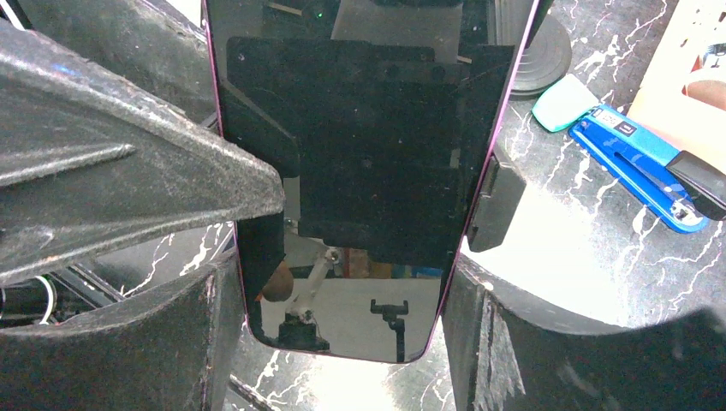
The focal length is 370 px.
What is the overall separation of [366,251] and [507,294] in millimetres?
43

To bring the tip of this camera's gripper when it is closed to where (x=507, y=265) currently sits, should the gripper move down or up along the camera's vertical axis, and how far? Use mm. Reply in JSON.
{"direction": "down", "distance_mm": 39}

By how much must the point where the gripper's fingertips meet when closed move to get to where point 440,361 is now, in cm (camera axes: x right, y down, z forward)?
(8.1, 12.8, 20.5)

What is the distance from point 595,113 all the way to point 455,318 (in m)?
0.338

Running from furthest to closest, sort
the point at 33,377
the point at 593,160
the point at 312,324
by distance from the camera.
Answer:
the point at 593,160, the point at 312,324, the point at 33,377

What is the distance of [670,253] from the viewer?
35.7 centimetres

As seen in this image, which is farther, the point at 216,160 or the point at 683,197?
the point at 683,197

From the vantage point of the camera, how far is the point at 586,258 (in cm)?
36.3

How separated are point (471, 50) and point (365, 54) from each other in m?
0.024

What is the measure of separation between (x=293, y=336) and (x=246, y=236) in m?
0.046

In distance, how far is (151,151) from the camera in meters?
0.082

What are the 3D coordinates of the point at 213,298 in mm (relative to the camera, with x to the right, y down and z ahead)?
(-44, 26, 107)

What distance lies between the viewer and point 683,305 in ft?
1.136

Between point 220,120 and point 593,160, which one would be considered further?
point 593,160

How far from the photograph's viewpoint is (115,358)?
0.065 m

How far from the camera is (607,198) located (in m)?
0.374

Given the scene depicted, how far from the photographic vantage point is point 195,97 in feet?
0.385

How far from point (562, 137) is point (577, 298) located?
167mm

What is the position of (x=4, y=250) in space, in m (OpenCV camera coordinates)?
(-0.081, 0.009, 0.083)

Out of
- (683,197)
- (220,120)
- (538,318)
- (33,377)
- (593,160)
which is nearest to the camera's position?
(33,377)

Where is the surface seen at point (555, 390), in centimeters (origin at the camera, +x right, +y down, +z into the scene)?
(3.1, 3.0, 6.0)

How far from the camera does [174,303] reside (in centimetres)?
8.6

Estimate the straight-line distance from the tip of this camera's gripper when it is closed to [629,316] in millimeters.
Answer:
338

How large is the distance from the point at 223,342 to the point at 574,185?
0.377m

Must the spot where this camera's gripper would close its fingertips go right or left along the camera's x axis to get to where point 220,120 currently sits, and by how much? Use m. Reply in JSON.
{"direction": "left", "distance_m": 0.029}

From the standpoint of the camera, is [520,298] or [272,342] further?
[272,342]

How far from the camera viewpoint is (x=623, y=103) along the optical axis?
0.395 m
